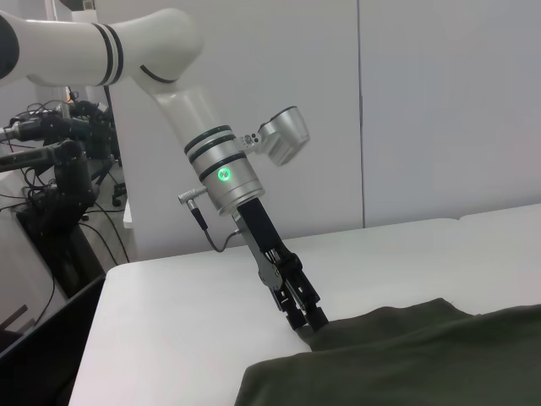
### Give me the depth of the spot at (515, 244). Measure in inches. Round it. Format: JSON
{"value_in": 30}

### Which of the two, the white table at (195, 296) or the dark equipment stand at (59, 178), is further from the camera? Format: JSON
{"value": "dark equipment stand"}

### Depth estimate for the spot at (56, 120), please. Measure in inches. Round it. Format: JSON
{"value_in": 59}

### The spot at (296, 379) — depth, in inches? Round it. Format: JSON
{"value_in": 19}

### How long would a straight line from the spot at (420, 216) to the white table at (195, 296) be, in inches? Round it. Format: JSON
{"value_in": 18}

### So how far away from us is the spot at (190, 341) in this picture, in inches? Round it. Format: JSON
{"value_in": 23}

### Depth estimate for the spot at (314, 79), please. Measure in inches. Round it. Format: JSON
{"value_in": 32}

